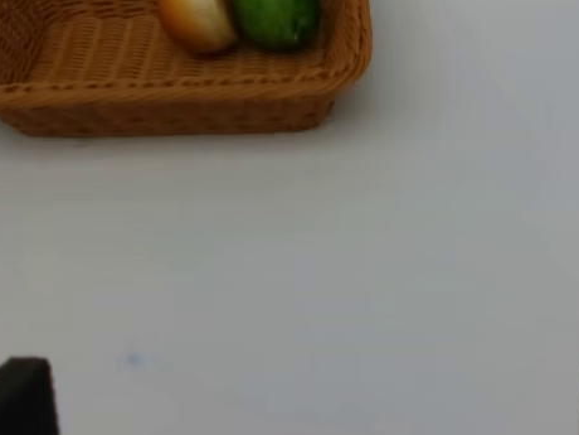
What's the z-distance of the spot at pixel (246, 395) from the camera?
Roughly 38.4 centimeters

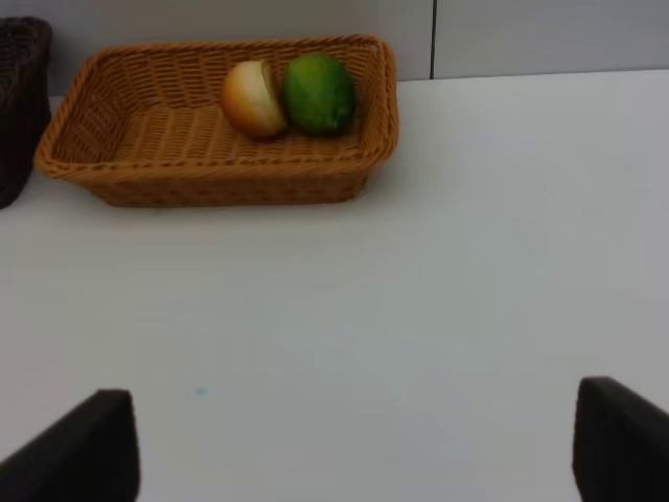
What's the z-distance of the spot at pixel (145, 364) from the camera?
Roughly 41.9 centimeters

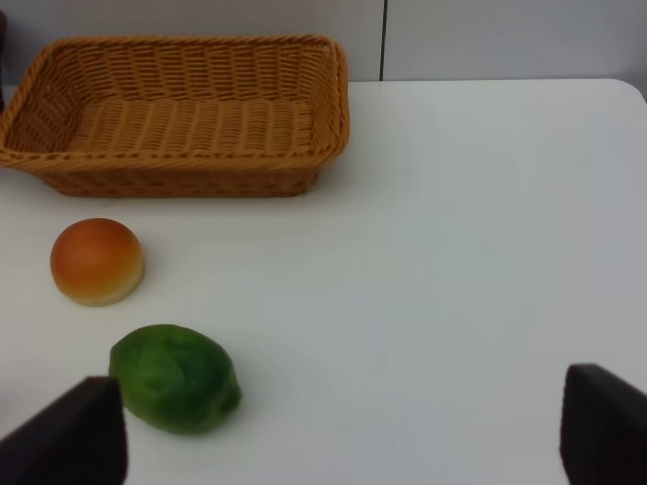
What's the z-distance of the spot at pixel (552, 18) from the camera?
Roughly 61.1 centimeters

